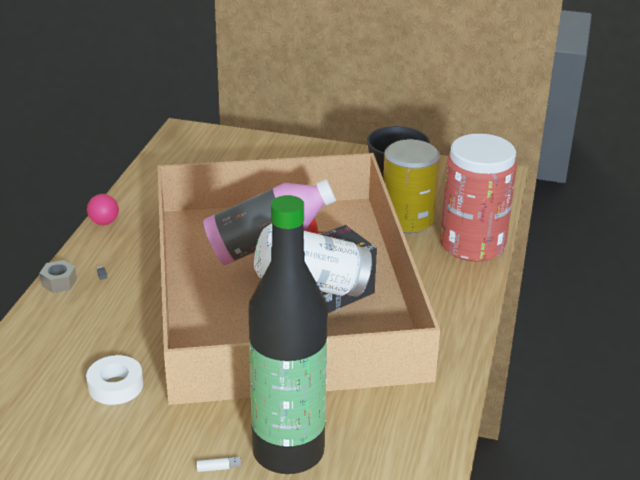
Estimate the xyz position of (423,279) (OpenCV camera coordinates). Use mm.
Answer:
(133, 51, 1372)

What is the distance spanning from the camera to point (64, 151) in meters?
3.33

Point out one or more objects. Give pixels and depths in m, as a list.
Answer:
- nut (58,276): 1.331 m
- can (412,182): 1.412 m

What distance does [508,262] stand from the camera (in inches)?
55.37

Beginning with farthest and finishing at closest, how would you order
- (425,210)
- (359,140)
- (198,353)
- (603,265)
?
(603,265) > (359,140) > (425,210) > (198,353)

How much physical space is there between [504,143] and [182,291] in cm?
45.2

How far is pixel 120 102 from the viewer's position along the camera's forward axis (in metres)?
3.62

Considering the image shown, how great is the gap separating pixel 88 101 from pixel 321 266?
259.5 cm

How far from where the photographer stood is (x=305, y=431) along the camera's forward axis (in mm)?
1058

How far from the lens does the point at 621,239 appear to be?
2.96 m

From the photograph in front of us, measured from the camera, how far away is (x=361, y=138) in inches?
77.97

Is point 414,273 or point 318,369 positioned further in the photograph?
point 414,273

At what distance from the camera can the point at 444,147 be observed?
1.95 meters

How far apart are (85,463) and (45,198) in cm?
210.5

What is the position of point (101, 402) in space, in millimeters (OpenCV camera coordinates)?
(-240, 179, 1169)

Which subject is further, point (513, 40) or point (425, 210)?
point (513, 40)

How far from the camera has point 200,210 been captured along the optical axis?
1497mm

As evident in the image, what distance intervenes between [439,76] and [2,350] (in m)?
0.95
